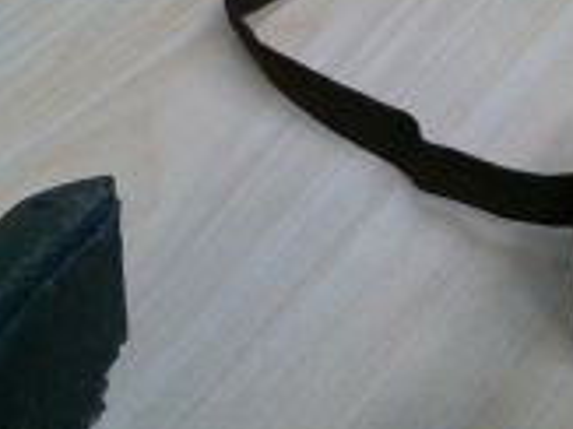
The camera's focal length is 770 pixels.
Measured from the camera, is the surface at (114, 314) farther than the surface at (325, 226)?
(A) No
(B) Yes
A

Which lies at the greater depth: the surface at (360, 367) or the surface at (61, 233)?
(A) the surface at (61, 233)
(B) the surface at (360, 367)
B

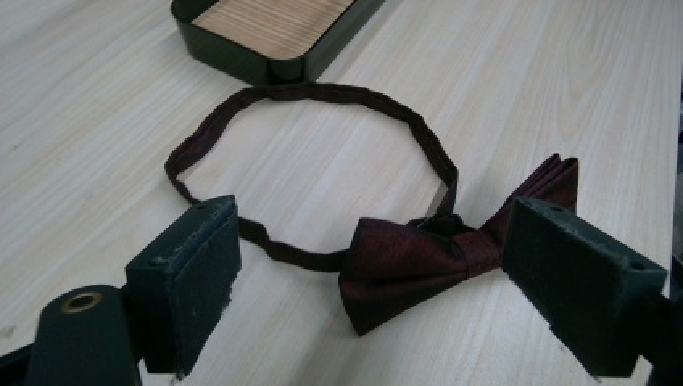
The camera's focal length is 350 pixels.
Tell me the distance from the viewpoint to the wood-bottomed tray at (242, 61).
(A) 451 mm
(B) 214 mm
B

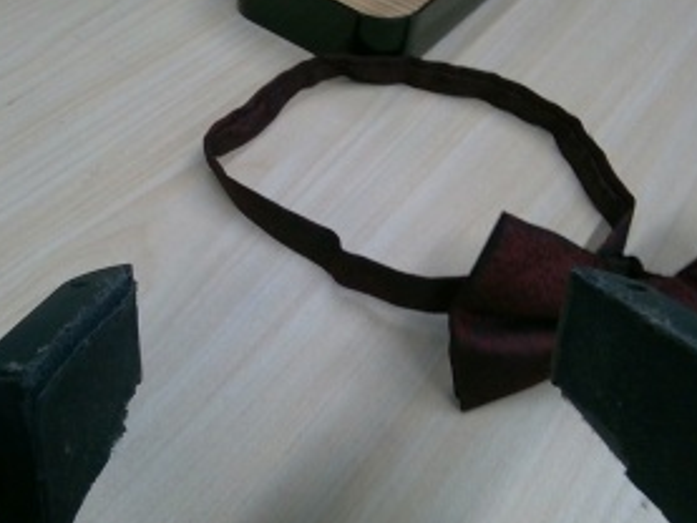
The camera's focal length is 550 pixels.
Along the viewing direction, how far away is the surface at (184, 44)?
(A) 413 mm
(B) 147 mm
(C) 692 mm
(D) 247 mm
D

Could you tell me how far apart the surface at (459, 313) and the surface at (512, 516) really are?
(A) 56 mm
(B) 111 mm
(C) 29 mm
A

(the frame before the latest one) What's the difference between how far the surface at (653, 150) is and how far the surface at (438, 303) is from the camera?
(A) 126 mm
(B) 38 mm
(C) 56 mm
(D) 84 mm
C

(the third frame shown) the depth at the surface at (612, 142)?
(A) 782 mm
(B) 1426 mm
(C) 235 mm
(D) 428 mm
C

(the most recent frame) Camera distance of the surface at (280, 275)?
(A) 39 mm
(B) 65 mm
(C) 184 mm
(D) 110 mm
C

